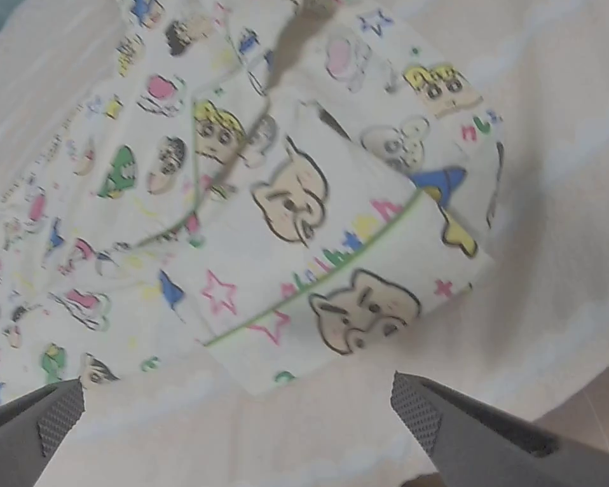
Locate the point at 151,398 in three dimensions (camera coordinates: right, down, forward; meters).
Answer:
(-0.106, 0.115, 0.209)

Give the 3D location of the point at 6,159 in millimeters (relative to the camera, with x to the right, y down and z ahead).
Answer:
(-480, -135, 385)

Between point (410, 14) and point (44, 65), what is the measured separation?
592mm

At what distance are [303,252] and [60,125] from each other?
0.39 m

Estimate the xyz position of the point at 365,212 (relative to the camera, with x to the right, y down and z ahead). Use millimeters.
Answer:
(28, -14, 151)

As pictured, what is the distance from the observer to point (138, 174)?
25.4 centimetres

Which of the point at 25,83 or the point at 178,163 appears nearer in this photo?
the point at 178,163

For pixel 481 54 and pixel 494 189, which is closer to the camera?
pixel 494 189

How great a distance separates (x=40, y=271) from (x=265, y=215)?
28.2cm

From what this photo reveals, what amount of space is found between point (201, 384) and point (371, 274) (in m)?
0.13

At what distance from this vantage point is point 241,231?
0.18 m

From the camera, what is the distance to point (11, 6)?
31.63 inches

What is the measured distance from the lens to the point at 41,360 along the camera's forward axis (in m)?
0.24

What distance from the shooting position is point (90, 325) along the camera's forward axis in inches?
8.84

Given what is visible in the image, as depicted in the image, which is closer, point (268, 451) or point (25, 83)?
point (268, 451)

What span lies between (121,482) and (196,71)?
1.155 ft

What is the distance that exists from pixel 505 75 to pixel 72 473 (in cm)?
46.2

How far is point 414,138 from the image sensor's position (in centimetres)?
19.0

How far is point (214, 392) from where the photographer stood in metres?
0.20

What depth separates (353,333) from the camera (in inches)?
6.66

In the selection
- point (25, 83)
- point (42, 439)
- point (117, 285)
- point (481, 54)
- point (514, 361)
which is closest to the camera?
point (42, 439)

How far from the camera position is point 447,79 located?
0.611 ft

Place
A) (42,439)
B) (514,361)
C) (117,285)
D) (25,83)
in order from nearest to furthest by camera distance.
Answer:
(42,439) < (514,361) < (117,285) < (25,83)
